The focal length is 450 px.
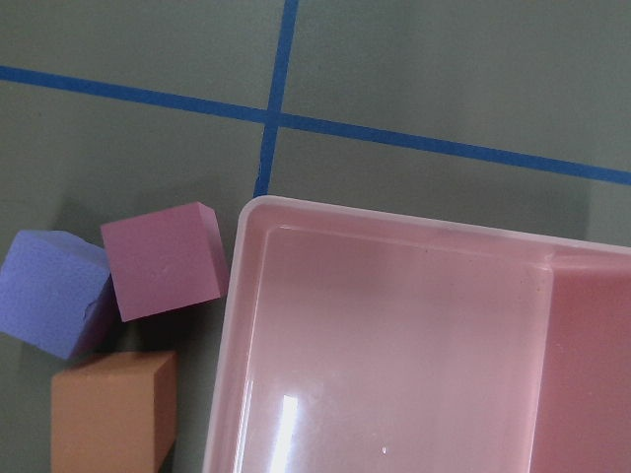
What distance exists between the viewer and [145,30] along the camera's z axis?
0.333 m

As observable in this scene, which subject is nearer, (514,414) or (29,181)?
(29,181)

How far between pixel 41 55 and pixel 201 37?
11.5 cm

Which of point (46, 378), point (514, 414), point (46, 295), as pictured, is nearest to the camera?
point (46, 295)

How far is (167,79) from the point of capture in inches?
13.12

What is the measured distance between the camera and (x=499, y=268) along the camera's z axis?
34.8 centimetres

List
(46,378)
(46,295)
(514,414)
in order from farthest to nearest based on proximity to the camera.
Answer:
(514,414) > (46,378) > (46,295)

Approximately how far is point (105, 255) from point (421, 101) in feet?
0.836

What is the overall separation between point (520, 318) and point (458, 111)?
166 millimetres

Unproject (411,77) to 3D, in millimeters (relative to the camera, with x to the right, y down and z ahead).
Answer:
(73, -121, 348)

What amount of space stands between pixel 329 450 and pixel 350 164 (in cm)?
21.4

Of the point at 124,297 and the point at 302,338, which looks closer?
the point at 124,297

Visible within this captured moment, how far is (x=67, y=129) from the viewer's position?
32.7 cm

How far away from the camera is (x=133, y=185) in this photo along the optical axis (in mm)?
330

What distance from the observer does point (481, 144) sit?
35.2cm

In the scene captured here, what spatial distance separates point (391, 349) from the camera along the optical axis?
0.341 meters

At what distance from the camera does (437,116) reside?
0.349 metres

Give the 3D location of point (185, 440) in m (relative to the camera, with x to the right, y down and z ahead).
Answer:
(-0.095, 0.150, 0.331)

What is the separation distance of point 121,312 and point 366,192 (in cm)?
18.7

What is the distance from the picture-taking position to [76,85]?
32.8 cm

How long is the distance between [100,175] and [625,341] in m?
0.369

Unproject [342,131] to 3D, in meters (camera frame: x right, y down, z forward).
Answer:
(0.020, -0.078, 0.343)
